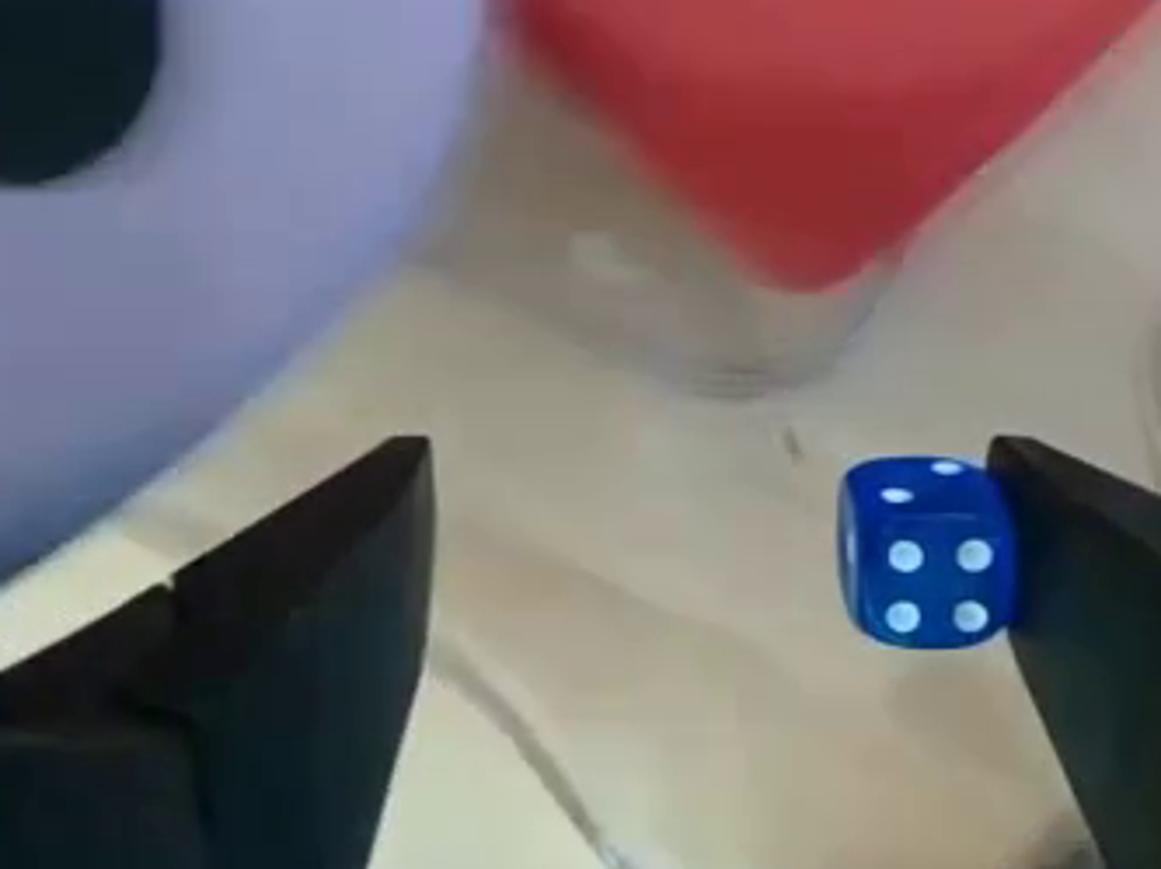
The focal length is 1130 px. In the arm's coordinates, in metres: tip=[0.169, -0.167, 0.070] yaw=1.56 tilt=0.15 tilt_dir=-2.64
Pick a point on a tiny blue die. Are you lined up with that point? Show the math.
Tiny blue die: pixel (929, 549)
Where the gripper would land: (719, 296)
Offset right in the picture ≈ 0.017 m
Offset up in the picture ≈ 0.001 m
Picture right, in the arm's axes = (cos(yaw), sin(yaw)) = (cos(1.56), sin(1.56)) = (0.011, 1.000)
Picture up, in the arm's axes = (-sin(yaw), cos(yaw)) = (-1.000, 0.011)
Move = offset right * picture right + offset up * picture up = 0.017 * (0.011, 1.000) + 0.001 * (-1.000, 0.011) = (-0.001, 0.017) m
Target = tip + move = (0.169, -0.167) + (-0.001, 0.017) = (0.168, -0.150) m
Length of the move = sqrt((-0.001)^2 + 0.017^2) = 0.017 m
Lined up (within 0.02 m)? 0.017 < 0.02, so yes
